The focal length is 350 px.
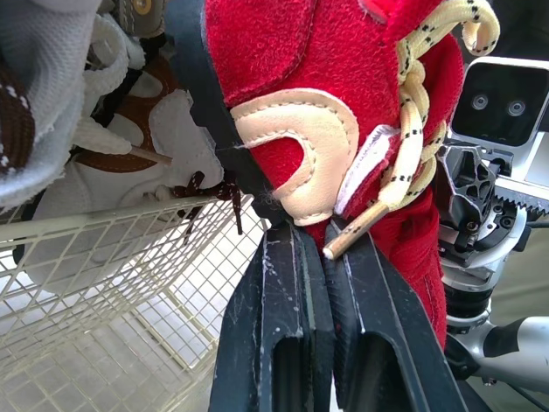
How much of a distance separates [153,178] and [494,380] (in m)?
0.38

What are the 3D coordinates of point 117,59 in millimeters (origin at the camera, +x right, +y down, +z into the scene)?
(-55, -51, 121)

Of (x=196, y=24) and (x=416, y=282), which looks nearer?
(x=196, y=24)

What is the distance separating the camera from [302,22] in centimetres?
7.0

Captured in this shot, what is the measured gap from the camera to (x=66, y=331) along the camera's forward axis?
0.745ft

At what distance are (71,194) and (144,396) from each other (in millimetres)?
153

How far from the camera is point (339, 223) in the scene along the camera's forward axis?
0.08 m

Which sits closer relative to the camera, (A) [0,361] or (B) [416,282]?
(B) [416,282]

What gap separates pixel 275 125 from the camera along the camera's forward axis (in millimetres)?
78

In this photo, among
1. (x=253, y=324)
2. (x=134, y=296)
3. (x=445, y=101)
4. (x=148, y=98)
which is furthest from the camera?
(x=134, y=296)

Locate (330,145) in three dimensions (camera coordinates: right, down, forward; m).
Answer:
(0.013, -0.013, 0.076)

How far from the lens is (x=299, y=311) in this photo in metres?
0.06

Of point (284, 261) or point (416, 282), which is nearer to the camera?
point (284, 261)

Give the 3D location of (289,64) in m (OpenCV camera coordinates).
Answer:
(0.003, -0.030, 0.073)

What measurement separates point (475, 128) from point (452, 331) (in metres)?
0.23

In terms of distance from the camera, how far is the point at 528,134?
168mm

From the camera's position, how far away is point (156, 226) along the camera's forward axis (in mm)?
175

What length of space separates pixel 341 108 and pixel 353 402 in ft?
0.20

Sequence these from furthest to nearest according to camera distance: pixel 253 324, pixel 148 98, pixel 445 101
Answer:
pixel 148 98, pixel 445 101, pixel 253 324

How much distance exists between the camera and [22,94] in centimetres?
6.0

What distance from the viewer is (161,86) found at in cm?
14.8

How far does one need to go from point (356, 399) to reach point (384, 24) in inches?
2.98
